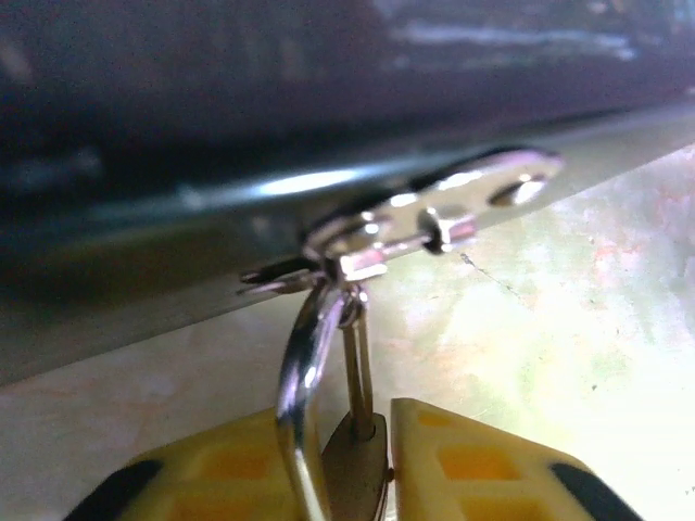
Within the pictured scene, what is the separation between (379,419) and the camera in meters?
0.104

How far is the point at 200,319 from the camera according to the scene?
0.302ft

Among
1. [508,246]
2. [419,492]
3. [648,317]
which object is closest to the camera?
[419,492]

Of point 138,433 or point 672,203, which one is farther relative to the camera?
point 672,203

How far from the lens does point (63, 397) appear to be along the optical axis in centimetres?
8.2

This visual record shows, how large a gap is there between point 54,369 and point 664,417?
0.632 ft

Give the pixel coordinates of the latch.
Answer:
(456, 213)

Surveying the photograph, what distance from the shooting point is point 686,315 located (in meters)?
0.179

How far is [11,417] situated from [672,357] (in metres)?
0.211

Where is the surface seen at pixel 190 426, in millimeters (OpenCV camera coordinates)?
(-33, 35, 90)

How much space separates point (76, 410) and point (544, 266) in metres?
0.141

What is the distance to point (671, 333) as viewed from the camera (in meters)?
0.171

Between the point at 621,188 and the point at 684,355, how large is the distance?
0.073 m

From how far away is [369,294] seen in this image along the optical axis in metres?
0.116

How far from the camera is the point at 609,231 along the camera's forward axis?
17.0 cm

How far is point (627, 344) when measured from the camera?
0.517ft

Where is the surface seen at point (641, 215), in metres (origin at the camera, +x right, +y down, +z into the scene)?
(0.127, -0.019, 0.183)

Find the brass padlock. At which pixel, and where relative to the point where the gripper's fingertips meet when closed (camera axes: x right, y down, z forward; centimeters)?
[353,475], offset (0.0, 1.4, -0.9)

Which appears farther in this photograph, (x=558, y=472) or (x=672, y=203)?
(x=672, y=203)
